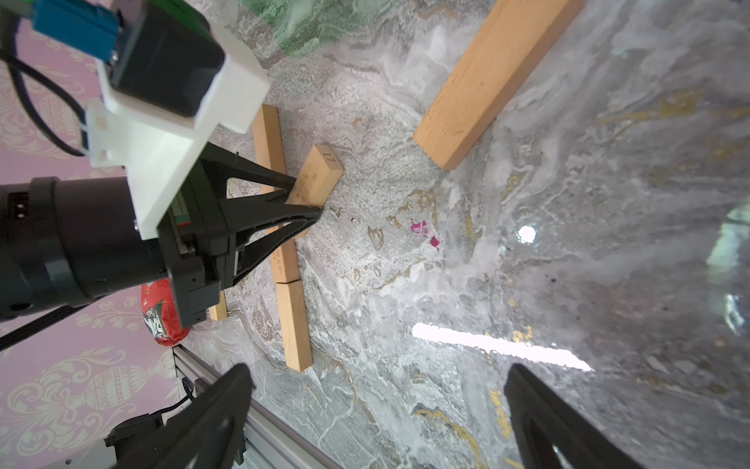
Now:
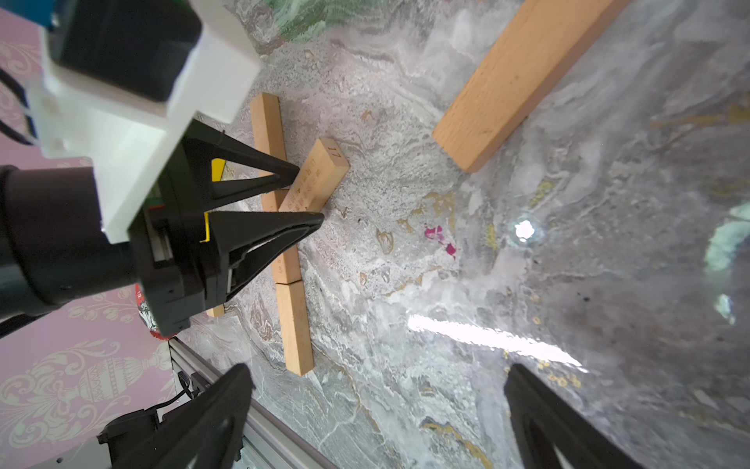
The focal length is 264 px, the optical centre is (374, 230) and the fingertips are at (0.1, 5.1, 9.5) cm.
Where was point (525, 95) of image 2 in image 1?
[490, 99]
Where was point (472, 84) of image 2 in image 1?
[445, 90]
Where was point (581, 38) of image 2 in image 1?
[534, 48]
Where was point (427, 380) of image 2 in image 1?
[417, 367]
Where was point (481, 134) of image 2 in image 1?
[454, 134]
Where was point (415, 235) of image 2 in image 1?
[402, 230]
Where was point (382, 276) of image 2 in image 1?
[374, 271]
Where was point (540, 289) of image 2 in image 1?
[513, 273]
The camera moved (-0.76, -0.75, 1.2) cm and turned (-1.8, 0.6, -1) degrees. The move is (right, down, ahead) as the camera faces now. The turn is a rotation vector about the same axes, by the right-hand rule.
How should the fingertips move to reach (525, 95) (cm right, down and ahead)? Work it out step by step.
In image 1: (490, 99)
Lens distortion: small
Without the rotation = (490, 99) rotated by (1.8, -0.6, 1) degrees = (491, 91)
Parallax in x = 491 - 525 = -34 px
Pixels from centre = 491 - 374 = 117 px
Depth = (focal length * move right - pixels from centre * move ahead) / parallax = (264 * (-0.76) - 117 * 1.2) / (-34) = (-200.64 - 140.4) / (-34) = -341.04 / (-34) = 10.0 cm
Right of the camera ~ 5.7 cm
Down from the camera ~ -4.8 cm
Offset = (right, down, depth) - fingertips = (5.7, -4.8, 10.0) - (0.1, 5.1, 9.5) = (5.6, -9.9, 0.5) cm
Between the fingers? no
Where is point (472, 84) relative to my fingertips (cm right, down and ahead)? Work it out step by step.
In image 1: (445, 90)
Lens distortion: small
Without the rotation = (445, 90) rotated by (1.8, -0.6, 1) degrees = (446, 81)
Parallax in x = 446 - 472 = -26 px
Pixels from centre = 446 - 374 = 72 px
Depth = (focal length * move right - pixels from centre * move ahead) / parallax = (264 * (-0.76) - 72 * 1.2) / (-26) = (-200.64 - 86.4) / (-26) = -287.04 / (-26) = 11.0 cm
Right of the camera ~ 4.1 cm
Down from the camera ~ -5.7 cm
Offset = (right, down, depth) - fingertips = (4.1, -5.7, 11.0) - (0.1, 5.1, 9.5) = (4.0, -10.8, 1.5) cm
Between the fingers? no
